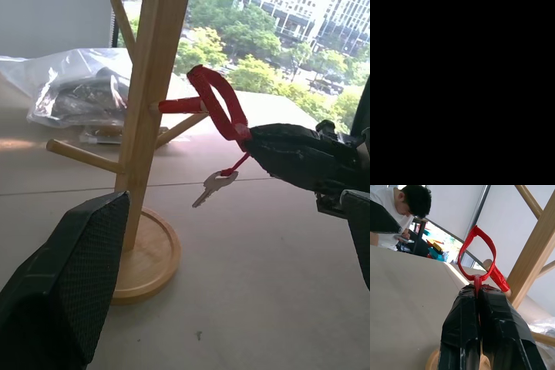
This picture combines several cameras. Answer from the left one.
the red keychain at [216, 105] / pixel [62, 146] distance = 12.3 cm
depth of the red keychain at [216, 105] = 16.2 cm
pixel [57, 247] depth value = 6.5 cm
